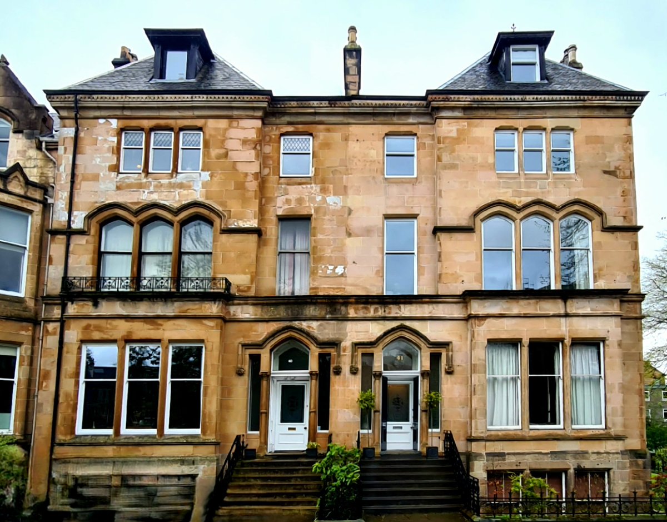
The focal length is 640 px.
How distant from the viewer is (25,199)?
64.9ft

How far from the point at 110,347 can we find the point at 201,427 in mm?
3712

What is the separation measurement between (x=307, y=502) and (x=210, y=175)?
33.9ft

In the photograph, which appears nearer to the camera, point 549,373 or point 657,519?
point 657,519

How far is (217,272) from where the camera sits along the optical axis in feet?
65.2

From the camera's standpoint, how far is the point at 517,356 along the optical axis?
19.1 metres

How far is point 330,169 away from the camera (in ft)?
68.7

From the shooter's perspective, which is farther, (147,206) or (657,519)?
(147,206)

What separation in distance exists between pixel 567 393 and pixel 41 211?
1697cm

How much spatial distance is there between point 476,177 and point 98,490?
1464 cm

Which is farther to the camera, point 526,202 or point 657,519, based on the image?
point 526,202

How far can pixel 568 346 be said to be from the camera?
18672 millimetres

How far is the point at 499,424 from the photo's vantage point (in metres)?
18.8

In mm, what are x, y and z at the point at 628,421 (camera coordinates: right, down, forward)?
(8701, 4740, 18844)

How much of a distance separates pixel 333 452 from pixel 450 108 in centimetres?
1134

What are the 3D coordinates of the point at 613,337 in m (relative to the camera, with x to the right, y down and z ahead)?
(8.18, 2.24, 18.67)

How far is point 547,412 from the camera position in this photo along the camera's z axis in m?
18.8

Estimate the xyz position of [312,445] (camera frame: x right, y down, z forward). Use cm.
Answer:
(-61, 537, 1858)

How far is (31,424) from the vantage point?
1903 centimetres

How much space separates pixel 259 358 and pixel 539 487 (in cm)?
888

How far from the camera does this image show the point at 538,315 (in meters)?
18.8
